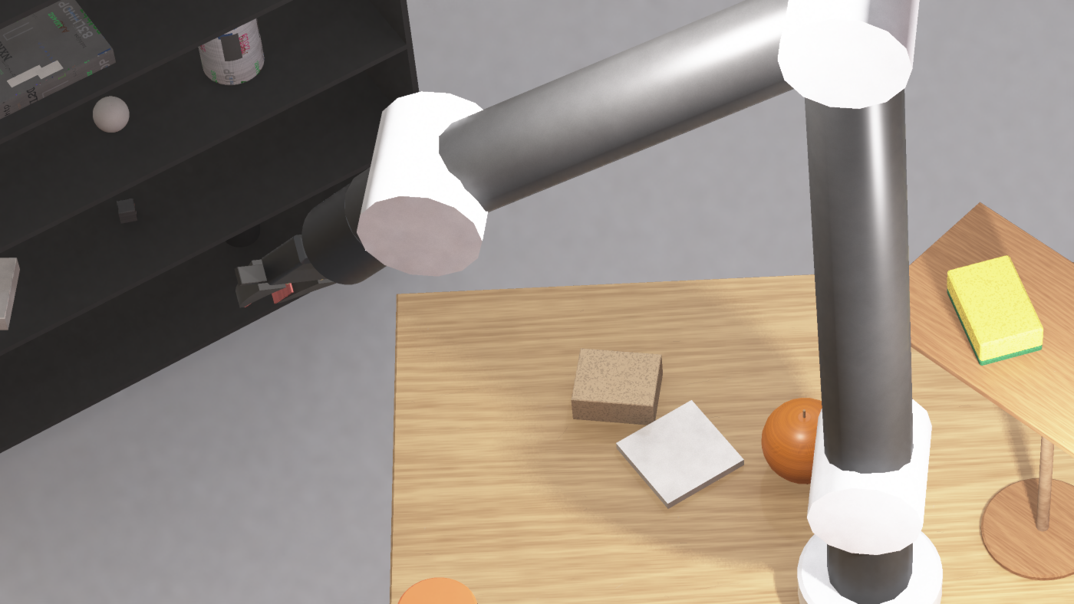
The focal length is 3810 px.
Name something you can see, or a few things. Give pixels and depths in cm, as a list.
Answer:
- tile [680, 454]: 357.7 cm
- box [617, 386]: 360.2 cm

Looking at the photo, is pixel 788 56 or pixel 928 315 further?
pixel 928 315

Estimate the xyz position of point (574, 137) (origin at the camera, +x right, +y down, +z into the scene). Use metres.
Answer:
(0.029, -0.127, 2.934)

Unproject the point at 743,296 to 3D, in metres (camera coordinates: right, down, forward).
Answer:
(0.201, -0.006, 3.700)

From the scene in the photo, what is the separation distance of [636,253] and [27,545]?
2.758ft

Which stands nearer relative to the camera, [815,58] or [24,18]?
[815,58]

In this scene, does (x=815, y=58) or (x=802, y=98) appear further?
(x=802, y=98)

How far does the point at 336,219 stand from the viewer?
307.6cm

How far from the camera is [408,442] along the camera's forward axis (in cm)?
361.7

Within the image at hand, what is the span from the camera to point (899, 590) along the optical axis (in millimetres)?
3425

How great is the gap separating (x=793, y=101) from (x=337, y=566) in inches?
35.39

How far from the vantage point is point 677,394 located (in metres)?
3.631

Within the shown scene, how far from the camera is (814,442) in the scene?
350.2cm

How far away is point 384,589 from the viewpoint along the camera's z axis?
14.683 ft

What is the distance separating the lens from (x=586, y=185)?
190.59 inches

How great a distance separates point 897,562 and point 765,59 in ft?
2.237

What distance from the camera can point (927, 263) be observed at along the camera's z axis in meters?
3.347

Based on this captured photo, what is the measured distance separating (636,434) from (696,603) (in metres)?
0.196
